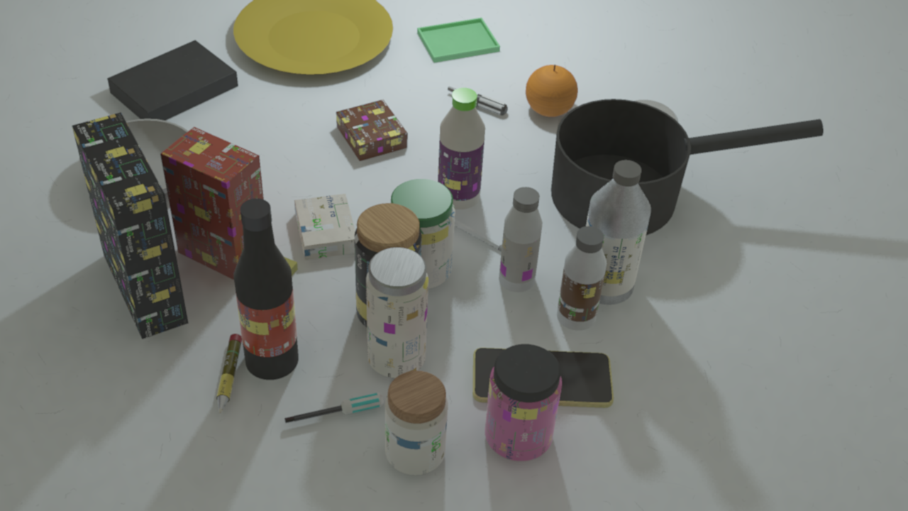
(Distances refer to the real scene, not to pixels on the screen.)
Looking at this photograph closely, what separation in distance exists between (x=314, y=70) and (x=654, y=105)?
1.601 ft

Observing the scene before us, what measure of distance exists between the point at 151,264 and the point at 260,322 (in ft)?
0.465

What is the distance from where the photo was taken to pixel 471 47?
173.2cm

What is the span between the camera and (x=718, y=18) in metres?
1.823

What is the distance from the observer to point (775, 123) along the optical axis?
1.635 meters

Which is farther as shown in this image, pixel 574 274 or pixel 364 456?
pixel 574 274

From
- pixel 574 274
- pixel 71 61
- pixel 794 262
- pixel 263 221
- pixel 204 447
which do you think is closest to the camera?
pixel 263 221

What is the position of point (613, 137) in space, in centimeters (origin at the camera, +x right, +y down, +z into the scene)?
(21.6, -16.0, 154.3)

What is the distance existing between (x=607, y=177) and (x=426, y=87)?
1.020 feet

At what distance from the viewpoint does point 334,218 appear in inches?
56.00

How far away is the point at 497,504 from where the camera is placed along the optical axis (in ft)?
3.828

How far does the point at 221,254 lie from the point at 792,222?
0.730 metres

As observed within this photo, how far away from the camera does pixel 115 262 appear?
51.13 inches

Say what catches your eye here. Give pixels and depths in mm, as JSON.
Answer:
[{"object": "bottle", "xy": [521, 241], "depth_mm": 1319}, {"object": "tray", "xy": [458, 40], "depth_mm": 1745}]

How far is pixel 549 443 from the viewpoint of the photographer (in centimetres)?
120.6

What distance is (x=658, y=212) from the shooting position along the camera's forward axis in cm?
143.7

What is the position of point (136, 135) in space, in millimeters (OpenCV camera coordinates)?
(-424, -161, 1526)

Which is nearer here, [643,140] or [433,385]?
[433,385]
